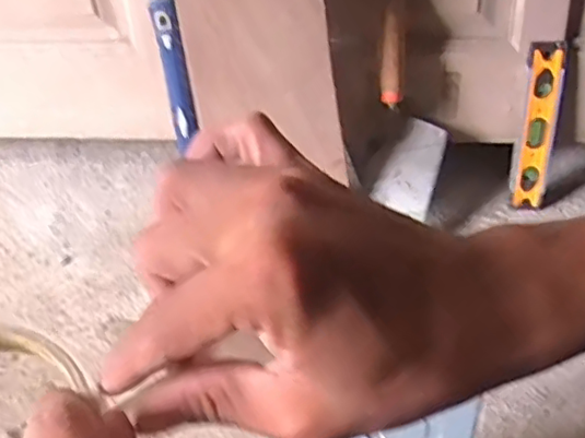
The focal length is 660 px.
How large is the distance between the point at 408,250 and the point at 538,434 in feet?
1.857

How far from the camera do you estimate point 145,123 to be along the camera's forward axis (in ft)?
2.908

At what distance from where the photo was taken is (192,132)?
0.737 m

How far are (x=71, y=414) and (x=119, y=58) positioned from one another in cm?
70.9

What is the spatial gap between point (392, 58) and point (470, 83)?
0.120m

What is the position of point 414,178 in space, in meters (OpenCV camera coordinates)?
(0.149, -0.049, 0.795)

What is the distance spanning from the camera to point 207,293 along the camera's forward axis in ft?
0.589

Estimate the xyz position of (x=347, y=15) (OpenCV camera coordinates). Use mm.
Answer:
(64, -239, 767)

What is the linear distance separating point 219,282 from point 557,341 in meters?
0.102

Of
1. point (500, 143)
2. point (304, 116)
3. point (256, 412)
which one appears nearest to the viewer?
point (256, 412)

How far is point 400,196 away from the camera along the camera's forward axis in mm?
800

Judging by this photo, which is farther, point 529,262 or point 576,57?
point 576,57

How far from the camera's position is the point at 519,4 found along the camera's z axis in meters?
0.724

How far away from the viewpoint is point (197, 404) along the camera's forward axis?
0.673 ft

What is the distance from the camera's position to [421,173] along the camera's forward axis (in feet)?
2.602

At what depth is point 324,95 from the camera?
714mm

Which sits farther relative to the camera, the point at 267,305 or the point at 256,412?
the point at 256,412

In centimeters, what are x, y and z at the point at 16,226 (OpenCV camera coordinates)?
(-37.5, 1.0, 90.7)

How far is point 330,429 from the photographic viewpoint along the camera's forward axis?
188 millimetres

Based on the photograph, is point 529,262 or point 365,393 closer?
point 365,393

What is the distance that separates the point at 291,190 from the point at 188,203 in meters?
0.042

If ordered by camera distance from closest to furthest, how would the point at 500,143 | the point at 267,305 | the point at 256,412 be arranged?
1. the point at 267,305
2. the point at 256,412
3. the point at 500,143

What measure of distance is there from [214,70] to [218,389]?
0.546m
